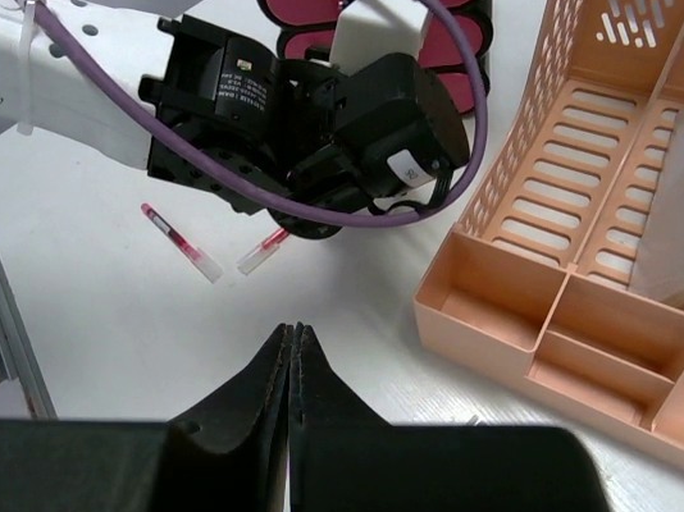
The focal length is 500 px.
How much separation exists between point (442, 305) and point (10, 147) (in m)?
0.624

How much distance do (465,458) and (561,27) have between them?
45.4cm

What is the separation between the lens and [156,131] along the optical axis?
23.7cm

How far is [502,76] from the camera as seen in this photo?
546mm

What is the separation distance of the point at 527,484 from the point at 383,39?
33.7 cm

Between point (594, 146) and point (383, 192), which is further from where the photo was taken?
point (594, 146)

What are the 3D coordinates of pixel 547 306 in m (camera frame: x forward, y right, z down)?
(0.376, 0.151, 0.038)

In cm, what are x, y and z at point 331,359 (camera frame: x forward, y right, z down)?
(42.3, -1.0, 8.8)

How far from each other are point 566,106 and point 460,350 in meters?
0.284

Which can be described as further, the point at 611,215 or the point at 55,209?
the point at 55,209

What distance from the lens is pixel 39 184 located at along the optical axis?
2.027 ft

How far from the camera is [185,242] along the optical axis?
1.696 feet

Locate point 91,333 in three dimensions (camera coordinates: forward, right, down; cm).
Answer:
(48.6, -25.1, 7.8)

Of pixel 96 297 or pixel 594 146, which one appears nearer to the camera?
pixel 594 146

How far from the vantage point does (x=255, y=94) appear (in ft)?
0.852

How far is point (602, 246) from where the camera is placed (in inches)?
16.67

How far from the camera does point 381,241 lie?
0.473 m

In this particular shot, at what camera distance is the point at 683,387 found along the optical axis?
33.8cm

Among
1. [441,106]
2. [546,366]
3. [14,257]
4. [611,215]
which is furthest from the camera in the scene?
[14,257]

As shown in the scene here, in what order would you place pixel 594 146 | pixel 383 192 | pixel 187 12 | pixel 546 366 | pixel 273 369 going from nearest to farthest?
pixel 273 369 < pixel 383 192 < pixel 546 366 < pixel 594 146 < pixel 187 12

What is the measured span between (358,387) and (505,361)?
12.2cm

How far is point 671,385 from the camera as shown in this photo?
12.10 inches

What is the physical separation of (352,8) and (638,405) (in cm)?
32.6
